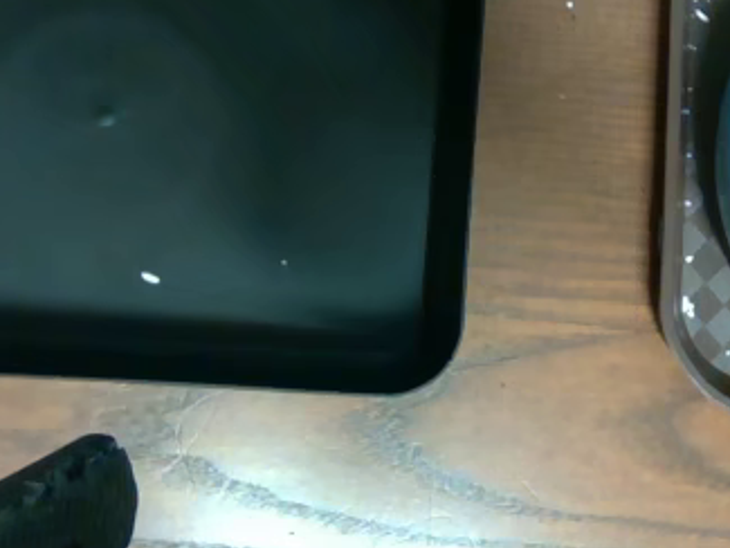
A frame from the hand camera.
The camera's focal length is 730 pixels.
Lining the jaws up with the black tray at (106, 32) requires a translation of 5 inches to the left and 1 inch up.
Projected onto the approach axis, the distance from the fingertips to the black tray at (106, 32) comes to 8 inches.
